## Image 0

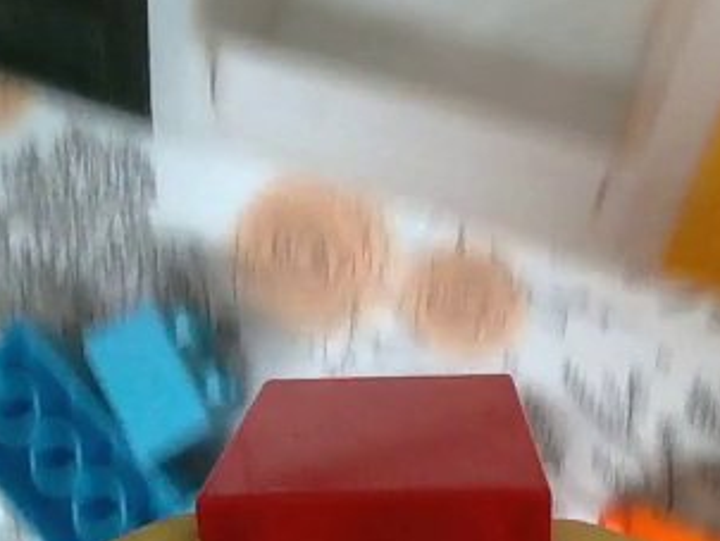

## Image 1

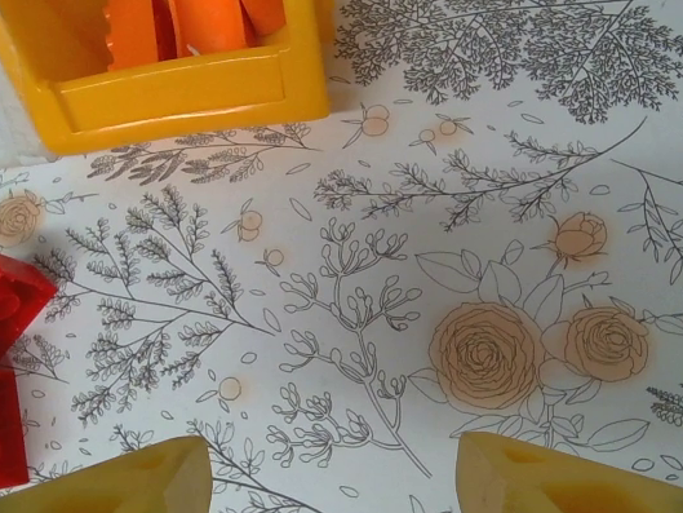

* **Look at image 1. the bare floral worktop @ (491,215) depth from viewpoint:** 19.7 centimetres
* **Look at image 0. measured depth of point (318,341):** 24.3 centimetres
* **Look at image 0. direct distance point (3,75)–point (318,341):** 10.4 centimetres
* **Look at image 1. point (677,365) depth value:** 17.1 centimetres
